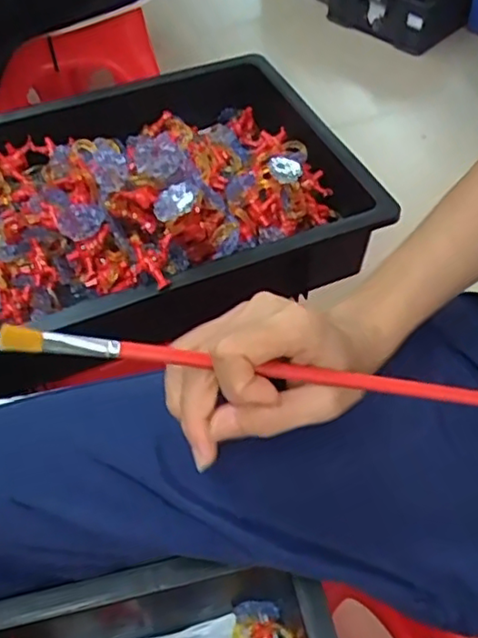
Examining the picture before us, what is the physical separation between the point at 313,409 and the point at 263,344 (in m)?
0.047

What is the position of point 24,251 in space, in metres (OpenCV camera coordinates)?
(-0.199, -0.063, 0.591)

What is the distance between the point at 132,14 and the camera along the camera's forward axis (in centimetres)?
103.9

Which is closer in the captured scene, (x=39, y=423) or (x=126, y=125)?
(x=39, y=423)

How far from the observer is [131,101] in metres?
0.721

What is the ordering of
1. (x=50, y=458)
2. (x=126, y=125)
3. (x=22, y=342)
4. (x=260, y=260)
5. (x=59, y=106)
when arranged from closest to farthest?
(x=22, y=342) < (x=50, y=458) < (x=260, y=260) < (x=59, y=106) < (x=126, y=125)

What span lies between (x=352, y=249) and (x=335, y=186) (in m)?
0.107

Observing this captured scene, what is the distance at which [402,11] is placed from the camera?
6.201 ft

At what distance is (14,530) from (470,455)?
26.3cm

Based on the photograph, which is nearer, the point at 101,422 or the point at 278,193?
the point at 101,422

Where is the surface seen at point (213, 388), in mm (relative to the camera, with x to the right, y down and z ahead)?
(-12, 33, 300)

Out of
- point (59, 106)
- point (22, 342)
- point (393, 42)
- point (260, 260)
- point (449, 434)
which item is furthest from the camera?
point (393, 42)

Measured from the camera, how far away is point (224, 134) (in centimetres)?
71.9

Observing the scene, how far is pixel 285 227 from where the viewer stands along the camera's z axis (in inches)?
23.04

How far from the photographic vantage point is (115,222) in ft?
1.768

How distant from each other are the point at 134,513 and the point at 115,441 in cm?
4.0

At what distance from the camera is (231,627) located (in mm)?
427

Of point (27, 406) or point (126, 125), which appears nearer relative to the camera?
point (27, 406)

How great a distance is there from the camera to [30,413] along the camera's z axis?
36.1cm

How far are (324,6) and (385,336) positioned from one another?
1972 millimetres

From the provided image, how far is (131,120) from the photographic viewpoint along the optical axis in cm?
75.5

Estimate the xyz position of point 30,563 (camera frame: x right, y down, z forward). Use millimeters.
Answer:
(-114, 134, 346)

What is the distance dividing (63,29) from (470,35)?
1.559 metres
